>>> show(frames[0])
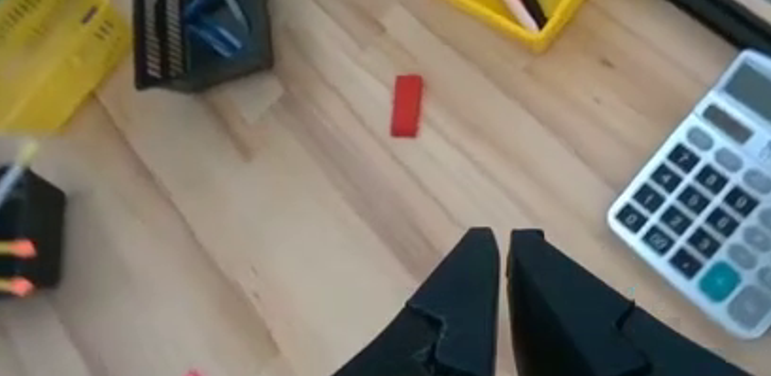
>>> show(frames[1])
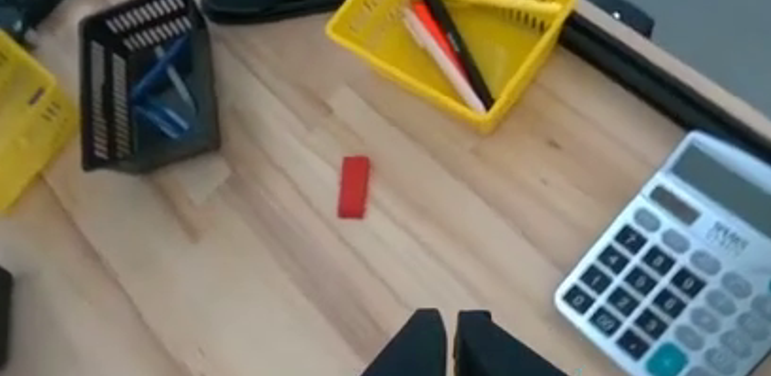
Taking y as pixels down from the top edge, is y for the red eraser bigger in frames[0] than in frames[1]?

No

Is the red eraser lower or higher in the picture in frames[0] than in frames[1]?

Higher

